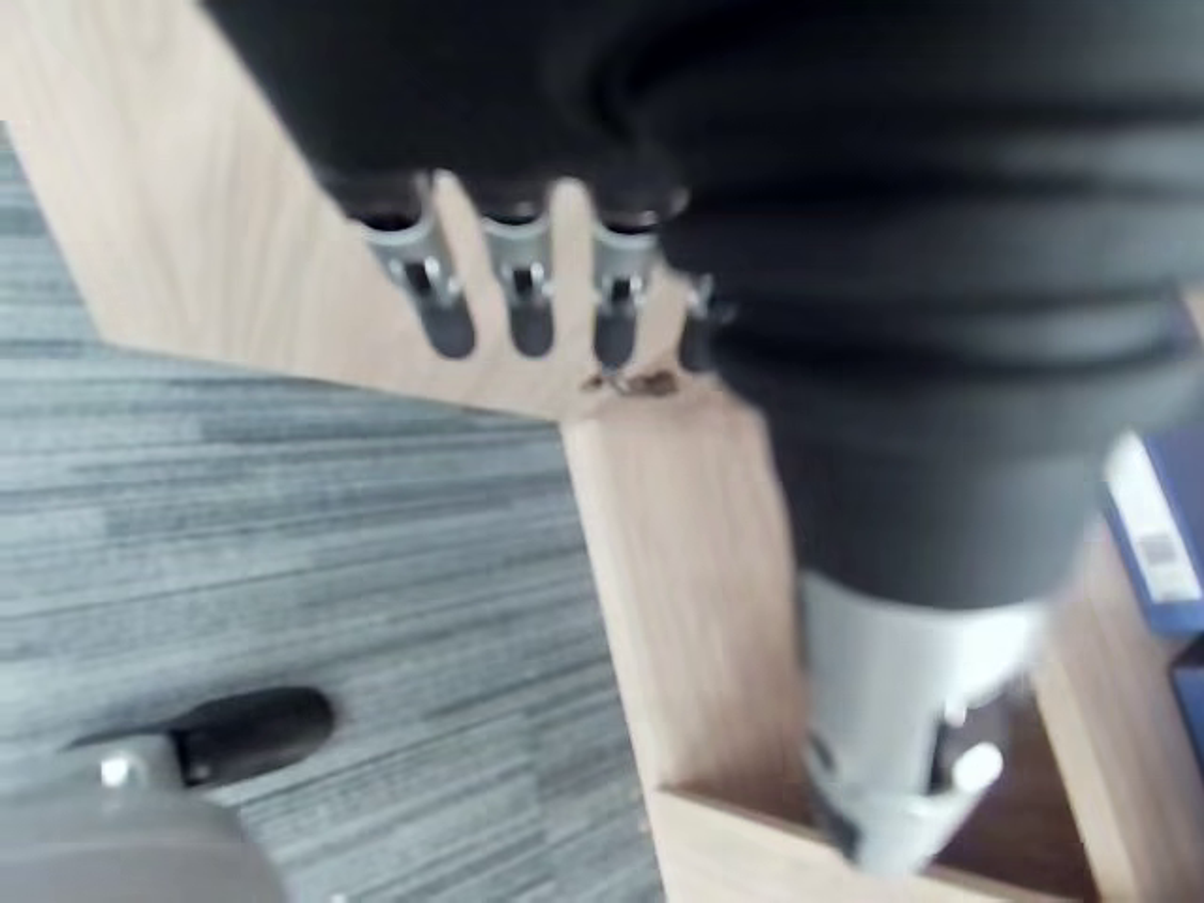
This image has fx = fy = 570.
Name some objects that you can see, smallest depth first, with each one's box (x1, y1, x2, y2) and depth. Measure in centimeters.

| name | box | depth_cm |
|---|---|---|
| wooden shelf | [0, 0, 1204, 903] | 32.4 |
| blue box | [1104, 423, 1204, 636] | 36.0 |

